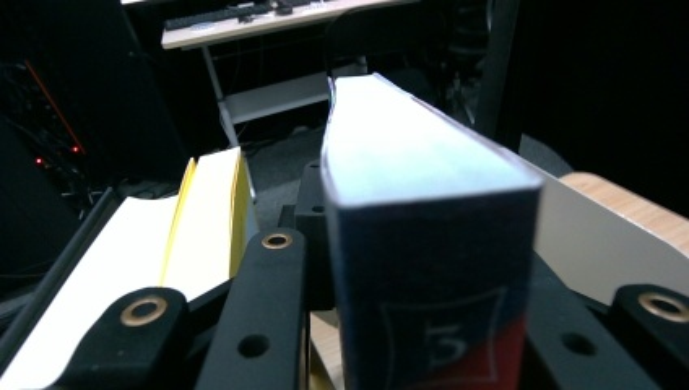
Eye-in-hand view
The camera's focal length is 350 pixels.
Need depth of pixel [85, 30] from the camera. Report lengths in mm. 1253 millimetres
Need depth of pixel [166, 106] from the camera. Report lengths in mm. 1386 millimetres
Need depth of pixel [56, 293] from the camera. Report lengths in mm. 117 millimetres
